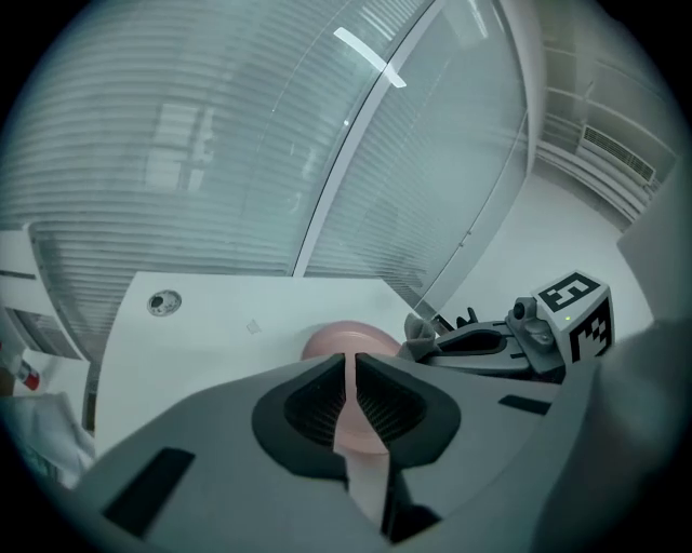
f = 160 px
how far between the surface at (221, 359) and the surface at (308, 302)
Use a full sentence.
The distance of the surface at (221, 359) from the surface at (308, 302) is about 22.0 centimeters.
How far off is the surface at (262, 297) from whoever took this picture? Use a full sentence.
Looking through the camera, the surface at (262, 297) is about 32.6 centimeters away.
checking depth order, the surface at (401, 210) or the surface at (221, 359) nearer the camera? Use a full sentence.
The nearer to the camera, of the surface at (401, 210) and the surface at (221, 359), is the surface at (221, 359).
